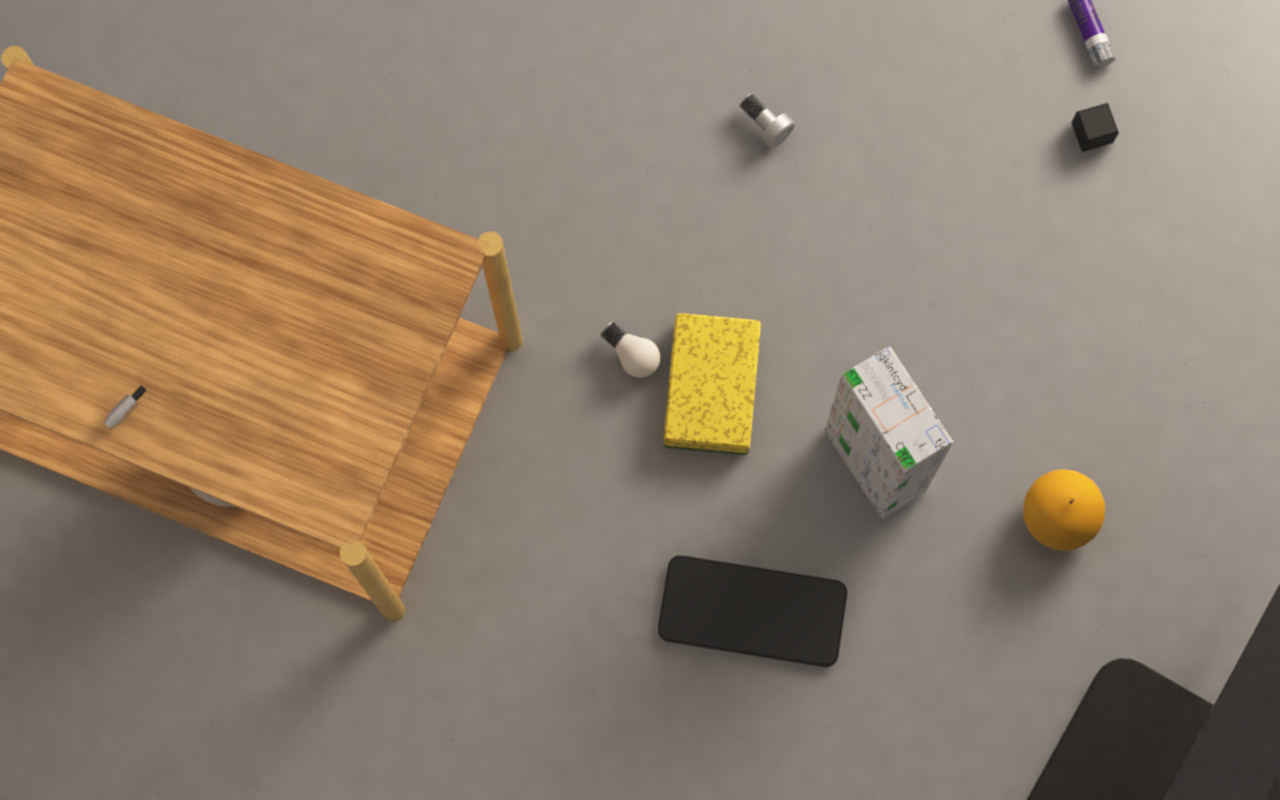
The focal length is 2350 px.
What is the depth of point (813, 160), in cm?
196.3
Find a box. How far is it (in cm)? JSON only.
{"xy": [886, 432], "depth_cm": 171.9}
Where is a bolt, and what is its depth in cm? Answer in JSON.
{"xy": [768, 121], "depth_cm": 194.7}
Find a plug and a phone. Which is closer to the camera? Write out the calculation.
Plug: pixel (123, 408), depth ≈ 163.4 cm
Phone: pixel (752, 611), depth ≈ 186.4 cm
Depths: 163.4 < 186.4
Closer to the camera: plug
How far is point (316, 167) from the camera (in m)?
1.964
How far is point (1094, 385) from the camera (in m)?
1.915
